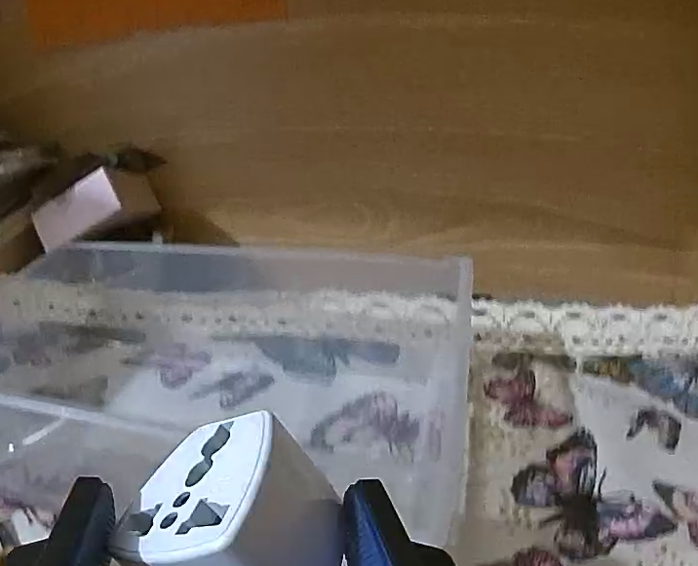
1. Compute the depth of the white-and-grey travel adapter near column 241, row 528 in camera coordinates.
8.8 cm
2. Range to the spot at pixel column 570, row 144?
40.5 cm
3. depth from camera for the spot at pixel column 290, row 275
34.7 cm
4. depth from camera for the spot at pixel column 151, row 237
43.6 cm
5. The spot at pixel column 535, row 134 further away than the spot at pixel column 328, row 540? (yes/no)
Yes
6. If I'm looking through this camera, how far away is the spot at pixel column 531, row 36?
37.7 cm
7. What's the range from the camera to the spot at pixel column 545, row 211?
43.0 cm
8. Find the distance between the spot at pixel column 151, row 237 and the white-and-grey travel adapter near column 241, row 528.
37.9 cm
